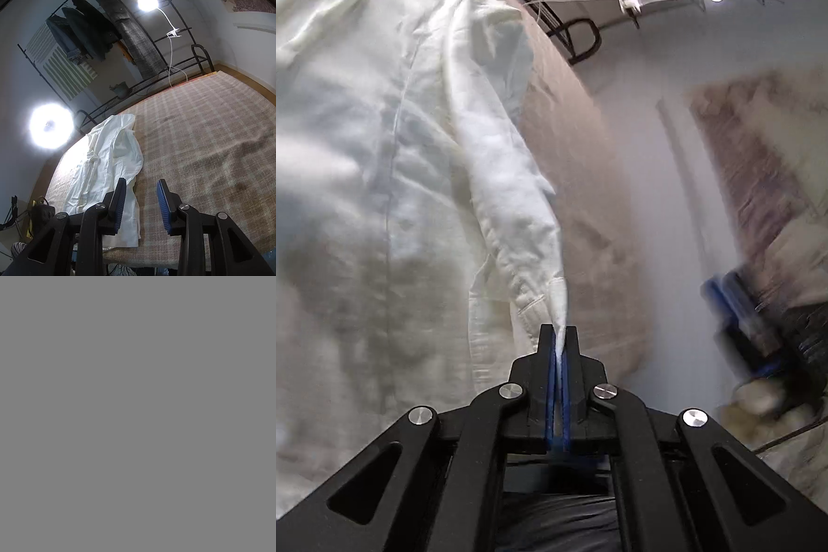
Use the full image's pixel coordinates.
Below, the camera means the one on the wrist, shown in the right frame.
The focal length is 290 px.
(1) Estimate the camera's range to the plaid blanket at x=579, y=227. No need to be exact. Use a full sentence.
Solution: Relative to the camera, the plaid blanket at x=579, y=227 sits at a depth of 368 mm.
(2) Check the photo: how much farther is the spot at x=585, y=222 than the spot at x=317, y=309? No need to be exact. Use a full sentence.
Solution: The depth of the spot at x=585, y=222 exceeds that of the spot at x=317, y=309 by 310 mm.
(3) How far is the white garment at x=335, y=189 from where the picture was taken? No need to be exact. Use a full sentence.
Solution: The distance between the lens and the white garment at x=335, y=189 is 101 mm.
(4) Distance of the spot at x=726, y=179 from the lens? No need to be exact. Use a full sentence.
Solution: The spot at x=726, y=179 has a depth from the camera of 1028 mm.
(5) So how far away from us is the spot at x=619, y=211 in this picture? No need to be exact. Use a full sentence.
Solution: Along the camera's viewing axis, the spot at x=619, y=211 is 597 mm out.
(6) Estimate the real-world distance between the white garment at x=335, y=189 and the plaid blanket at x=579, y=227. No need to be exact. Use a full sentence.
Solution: A string stretched from the white garment at x=335, y=189 to the plaid blanket at x=579, y=227 would measure 300 mm.
